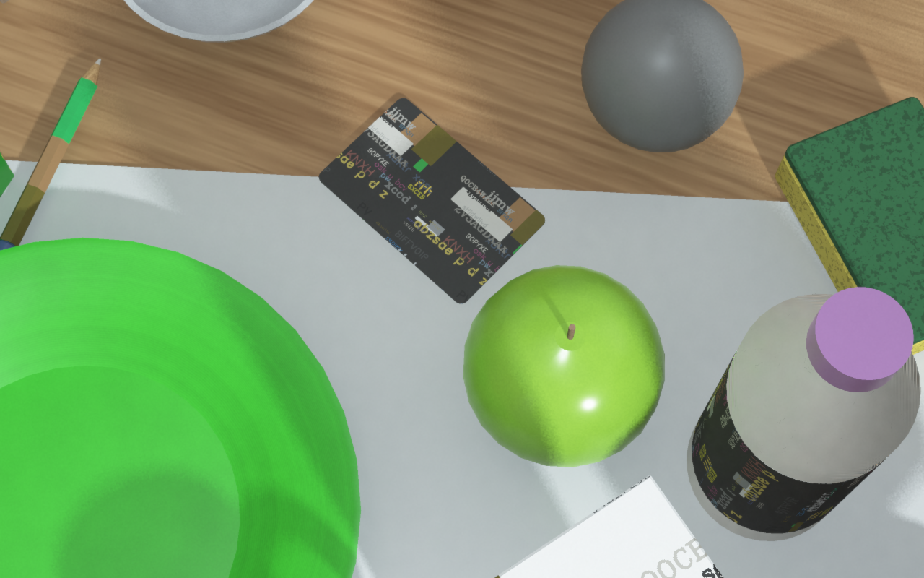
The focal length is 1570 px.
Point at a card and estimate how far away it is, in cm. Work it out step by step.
Position in the image: (432, 200)
Opposite edges: (360, 135), (505, 263)
Span in pixels = sqrt((505 - 360)^2 + (263 - 135)^2) = 193 px
Real span ≈ 8.6 cm
Distance = focal length * real span / span in pixels = 1570 * 8.6 / 193 = 70.0 cm
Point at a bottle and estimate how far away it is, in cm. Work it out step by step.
Position in the image: (805, 412)
Opposite edges: (740, 345), (868, 474)
Span in pixels = sqrt((868 - 740)^2 + (474 - 345)^2) = 182 px
Real span ≈ 6.0 cm
Distance = focal length * real span / span in pixels = 1570 * 6.0 / 182 = 51.8 cm
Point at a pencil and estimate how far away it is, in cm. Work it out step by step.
Position in the image: (50, 159)
Opposite edges: (5, 248), (100, 59)
Span in pixels = sqrt((100 - 5)^2 + (248 - 59)^2) = 212 px
Real span ≈ 9.6 cm
Distance = focal length * real span / span in pixels = 1570 * 9.6 / 212 = 71.1 cm
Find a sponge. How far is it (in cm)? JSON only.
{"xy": [865, 203], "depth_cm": 64.2}
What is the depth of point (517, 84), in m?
0.693
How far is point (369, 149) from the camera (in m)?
0.679
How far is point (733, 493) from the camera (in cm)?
58.1
